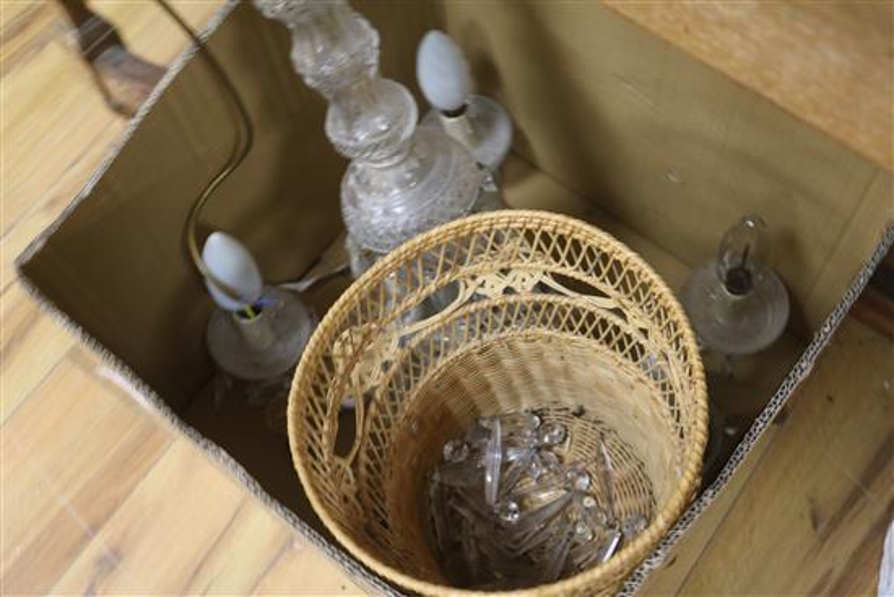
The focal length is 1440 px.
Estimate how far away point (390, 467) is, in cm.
101.7
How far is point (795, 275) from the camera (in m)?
1.095
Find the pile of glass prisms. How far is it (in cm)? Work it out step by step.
Pixel: (524, 505)
Endpoints: (429, 498), (646, 518)
Span in the image = √((646 - 429)² + (518 - 498)²) = 218 px
Real span ≈ 16.0 cm
Depth = focal length · real span / span in the image = 1440 · 16.0 / 218 = 105.7 cm
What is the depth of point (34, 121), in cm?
113.5
